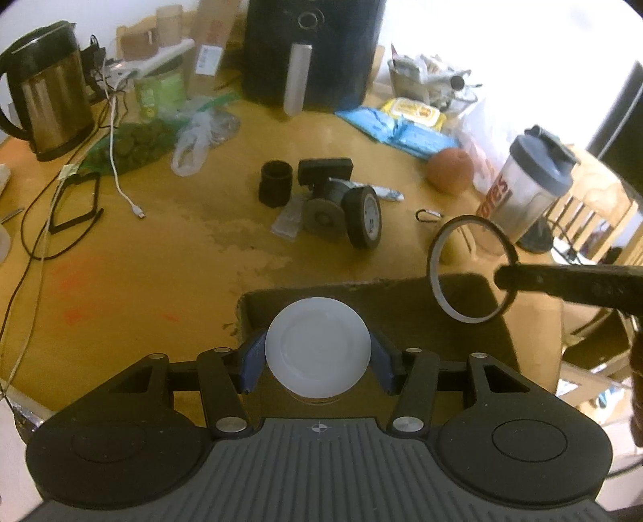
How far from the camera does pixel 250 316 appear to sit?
8.84 inches

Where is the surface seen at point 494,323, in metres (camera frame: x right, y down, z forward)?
(0.170, 0.053, 0.249)

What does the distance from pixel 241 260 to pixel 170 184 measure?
0.563ft

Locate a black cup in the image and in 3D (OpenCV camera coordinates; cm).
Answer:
[275, 183], at (-5.1, -10.1, 34.3)

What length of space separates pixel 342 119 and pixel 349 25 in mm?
195

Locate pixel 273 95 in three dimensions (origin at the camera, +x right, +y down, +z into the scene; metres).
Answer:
(-0.086, -0.332, 0.501)

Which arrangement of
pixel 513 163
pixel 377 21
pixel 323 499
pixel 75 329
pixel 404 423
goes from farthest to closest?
pixel 377 21
pixel 513 163
pixel 75 329
pixel 404 423
pixel 323 499

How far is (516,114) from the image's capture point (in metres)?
0.432

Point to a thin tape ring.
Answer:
(471, 268)

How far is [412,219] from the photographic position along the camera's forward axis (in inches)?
15.94

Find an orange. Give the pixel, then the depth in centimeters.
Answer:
[449, 171], 41.4 centimeters

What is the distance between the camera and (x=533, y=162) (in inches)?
9.83

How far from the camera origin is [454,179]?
0.417 metres

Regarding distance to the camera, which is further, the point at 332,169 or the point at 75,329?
the point at 332,169

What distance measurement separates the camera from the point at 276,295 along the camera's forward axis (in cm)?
22.5

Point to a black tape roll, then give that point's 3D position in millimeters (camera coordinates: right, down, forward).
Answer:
(364,217), at (48, -54, 311)

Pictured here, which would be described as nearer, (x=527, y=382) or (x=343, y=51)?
(x=527, y=382)

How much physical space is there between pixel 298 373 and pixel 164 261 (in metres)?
0.251

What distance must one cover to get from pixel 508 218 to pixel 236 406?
1.232ft

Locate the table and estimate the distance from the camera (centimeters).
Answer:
(161, 273), 30.0 centimeters

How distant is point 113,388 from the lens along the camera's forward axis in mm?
67

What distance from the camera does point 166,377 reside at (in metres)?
0.079

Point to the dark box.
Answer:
[474,317]
